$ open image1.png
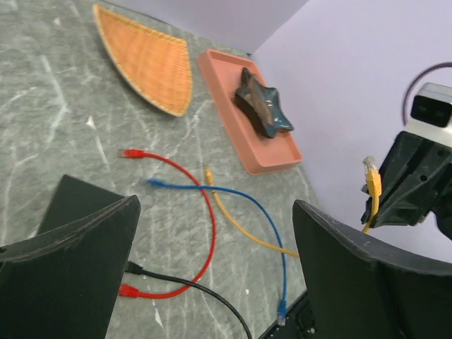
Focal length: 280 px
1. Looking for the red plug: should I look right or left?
Left.
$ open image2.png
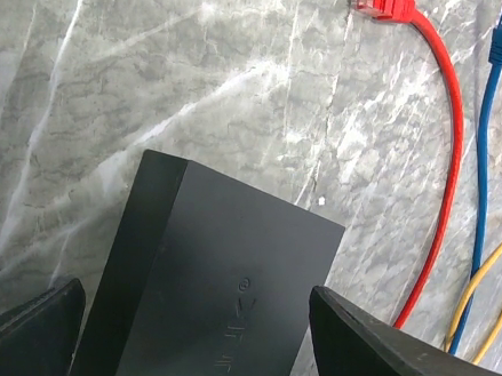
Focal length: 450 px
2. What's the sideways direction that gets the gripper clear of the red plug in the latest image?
Left.
